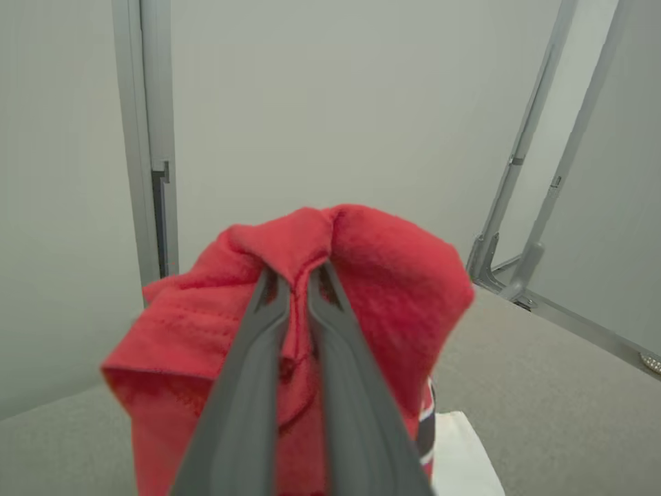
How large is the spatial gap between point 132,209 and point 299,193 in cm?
29.6

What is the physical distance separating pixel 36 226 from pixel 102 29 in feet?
0.853

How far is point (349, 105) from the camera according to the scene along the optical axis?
63.3 cm

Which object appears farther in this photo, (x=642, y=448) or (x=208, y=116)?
(x=208, y=116)

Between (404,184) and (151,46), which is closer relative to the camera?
(151,46)

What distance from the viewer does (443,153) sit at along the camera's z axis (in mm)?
875

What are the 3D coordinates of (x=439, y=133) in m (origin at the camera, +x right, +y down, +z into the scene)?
(0.267, -0.280, 0.834)

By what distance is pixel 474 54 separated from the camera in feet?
2.602

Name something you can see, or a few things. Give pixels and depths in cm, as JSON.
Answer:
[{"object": "grey fabric-covered bench", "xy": [555, 412], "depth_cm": 34.5}, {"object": "grey metal post", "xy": [141, 140], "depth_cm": 44.1}]

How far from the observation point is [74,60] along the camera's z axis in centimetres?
35.8

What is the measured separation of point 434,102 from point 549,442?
0.686m

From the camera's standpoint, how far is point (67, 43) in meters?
0.348

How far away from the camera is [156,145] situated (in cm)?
46.1

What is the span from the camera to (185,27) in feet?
1.371

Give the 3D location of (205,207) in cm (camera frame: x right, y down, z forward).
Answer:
(-20.6, -6.6, 54.3)

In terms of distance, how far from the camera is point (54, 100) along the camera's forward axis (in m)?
0.362

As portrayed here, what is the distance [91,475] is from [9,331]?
35.0 cm
